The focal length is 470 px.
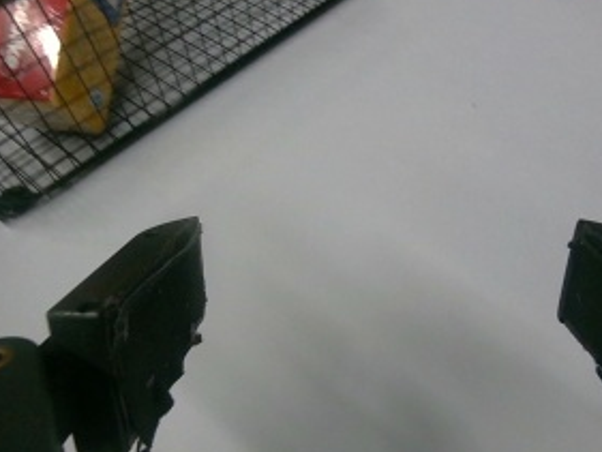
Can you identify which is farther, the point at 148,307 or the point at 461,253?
the point at 461,253

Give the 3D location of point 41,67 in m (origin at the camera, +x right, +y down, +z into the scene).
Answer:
(-0.136, -0.083, 0.254)

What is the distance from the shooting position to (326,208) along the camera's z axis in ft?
0.835

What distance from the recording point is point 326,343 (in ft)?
0.692

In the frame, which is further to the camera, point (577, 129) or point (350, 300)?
point (577, 129)

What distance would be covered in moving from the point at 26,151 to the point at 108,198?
0.069 meters

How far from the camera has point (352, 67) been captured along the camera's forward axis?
32.4 cm

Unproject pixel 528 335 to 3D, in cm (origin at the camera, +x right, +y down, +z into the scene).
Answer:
(10.5, 5.0, 20.7)

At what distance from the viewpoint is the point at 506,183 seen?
258 mm

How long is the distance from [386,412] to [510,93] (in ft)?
0.738

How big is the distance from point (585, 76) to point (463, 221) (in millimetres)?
163

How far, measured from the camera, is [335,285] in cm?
22.8

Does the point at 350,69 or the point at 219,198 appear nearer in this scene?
the point at 219,198

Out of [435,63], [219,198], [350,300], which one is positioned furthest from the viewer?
[435,63]

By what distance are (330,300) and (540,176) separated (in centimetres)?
14.4

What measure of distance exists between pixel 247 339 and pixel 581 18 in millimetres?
351

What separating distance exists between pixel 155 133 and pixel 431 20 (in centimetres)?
22.4

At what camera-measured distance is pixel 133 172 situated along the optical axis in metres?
0.277

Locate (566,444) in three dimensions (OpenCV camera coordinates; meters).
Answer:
(0.107, 0.088, 0.180)

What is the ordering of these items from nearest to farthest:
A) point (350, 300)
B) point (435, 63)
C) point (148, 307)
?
point (148, 307), point (350, 300), point (435, 63)

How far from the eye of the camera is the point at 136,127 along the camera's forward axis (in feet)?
0.957

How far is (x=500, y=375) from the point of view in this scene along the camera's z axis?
197mm

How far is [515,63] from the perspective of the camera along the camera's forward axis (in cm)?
31.9
